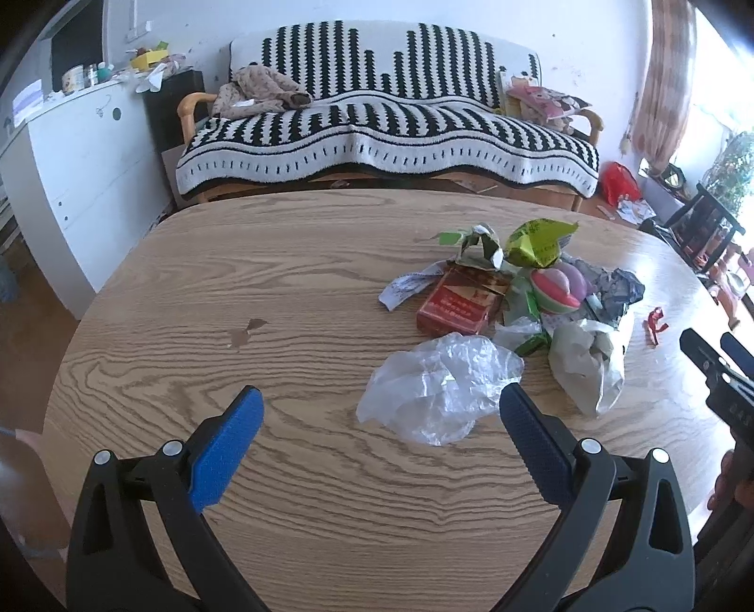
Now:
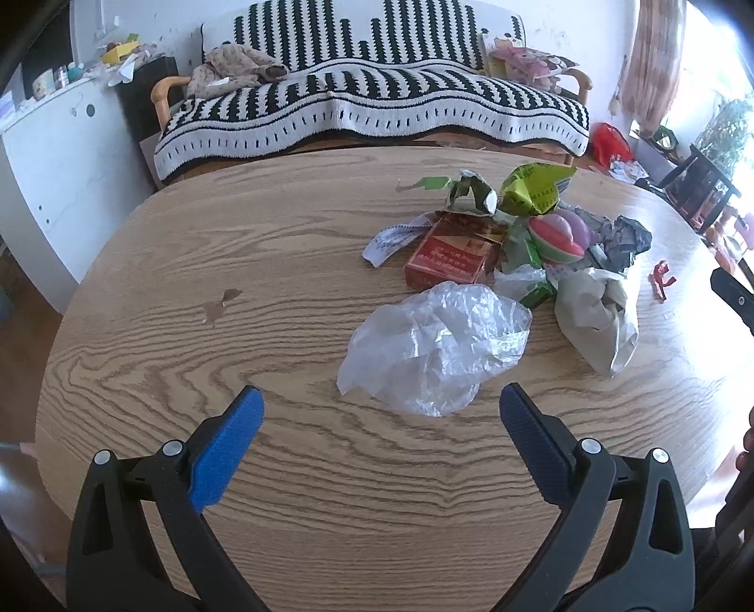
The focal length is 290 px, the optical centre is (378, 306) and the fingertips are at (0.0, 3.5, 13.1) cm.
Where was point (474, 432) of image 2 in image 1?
[468, 462]
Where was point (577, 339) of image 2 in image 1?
[566, 383]
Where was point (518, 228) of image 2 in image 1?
[521, 279]
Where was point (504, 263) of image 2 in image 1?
[506, 312]
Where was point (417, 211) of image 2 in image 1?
[430, 258]
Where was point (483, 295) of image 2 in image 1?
[483, 346]
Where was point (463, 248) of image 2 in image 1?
[470, 298]
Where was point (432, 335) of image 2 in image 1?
[439, 379]
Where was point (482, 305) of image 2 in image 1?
[482, 356]
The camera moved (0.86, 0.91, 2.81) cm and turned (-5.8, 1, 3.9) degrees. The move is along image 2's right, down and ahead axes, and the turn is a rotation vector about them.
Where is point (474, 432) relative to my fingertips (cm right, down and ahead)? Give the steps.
Same point in image 1: (468, 462)
Lens distortion: too large to triangulate
Depth: about 16.4 cm
Right of the camera: about 6.1 cm
Down from the camera: about 8.0 cm
Offset = (right, down, depth) - fingertips = (6.1, 8.0, 16.4) - (0.0, 3.5, 13.1) = (6.1, 4.5, 3.3) cm
If I closed now, would that point be between the fingertips? no
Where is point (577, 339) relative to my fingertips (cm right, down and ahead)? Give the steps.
Same point in image 1: (566, 383)
Lens distortion: too large to triangulate
Depth: about 18.1 cm
Right of the camera: about 15.1 cm
Down from the camera: about 2.5 cm
Offset = (right, down, depth) - fingertips = (15.1, 2.5, 18.1) - (0.0, 3.5, 13.1) = (15.1, -1.0, 5.0) cm
If I closed now, would that point be between the fingertips? no
